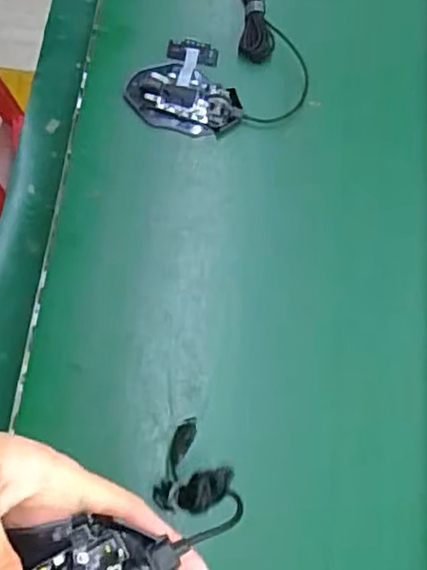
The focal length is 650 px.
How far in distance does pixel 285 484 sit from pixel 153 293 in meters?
0.198

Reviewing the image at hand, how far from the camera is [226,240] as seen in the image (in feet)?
2.018

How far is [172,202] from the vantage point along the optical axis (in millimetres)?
624

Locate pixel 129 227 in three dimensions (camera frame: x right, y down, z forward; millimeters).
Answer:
(-82, -57, 616)

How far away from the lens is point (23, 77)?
1.411 m

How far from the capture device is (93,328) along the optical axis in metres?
0.596

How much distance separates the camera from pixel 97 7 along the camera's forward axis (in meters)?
0.657

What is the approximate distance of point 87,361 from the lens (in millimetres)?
588

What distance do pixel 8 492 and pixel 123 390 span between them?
30.7cm

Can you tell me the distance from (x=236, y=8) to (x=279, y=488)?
1.560ft

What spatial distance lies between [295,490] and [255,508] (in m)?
0.037

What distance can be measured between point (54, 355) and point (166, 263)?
130mm

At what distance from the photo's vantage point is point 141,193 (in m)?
0.627

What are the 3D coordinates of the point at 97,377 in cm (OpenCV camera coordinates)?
(-10.4, 7.9, 58.6)

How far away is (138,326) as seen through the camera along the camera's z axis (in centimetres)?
59.8

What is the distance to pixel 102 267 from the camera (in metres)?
0.604

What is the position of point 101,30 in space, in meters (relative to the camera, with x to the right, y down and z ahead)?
(-0.119, -0.269, 0.649)
